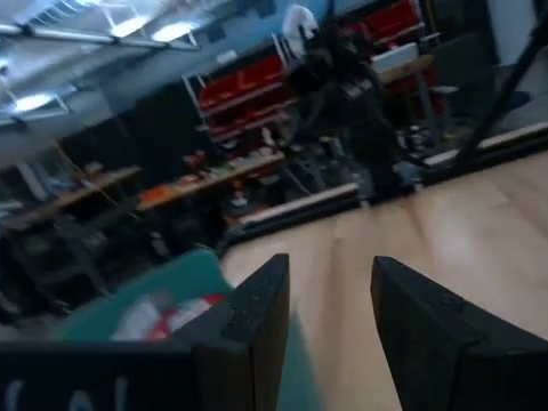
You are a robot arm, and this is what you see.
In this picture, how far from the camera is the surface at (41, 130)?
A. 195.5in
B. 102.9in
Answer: A.
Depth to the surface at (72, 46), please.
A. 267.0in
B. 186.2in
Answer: B.
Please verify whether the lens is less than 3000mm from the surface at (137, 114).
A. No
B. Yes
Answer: A.
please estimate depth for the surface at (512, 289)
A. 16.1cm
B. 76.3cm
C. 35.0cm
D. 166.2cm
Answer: C.
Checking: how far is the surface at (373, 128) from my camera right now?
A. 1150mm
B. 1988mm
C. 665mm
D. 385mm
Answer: C.
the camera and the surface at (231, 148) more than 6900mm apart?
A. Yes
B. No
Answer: B.
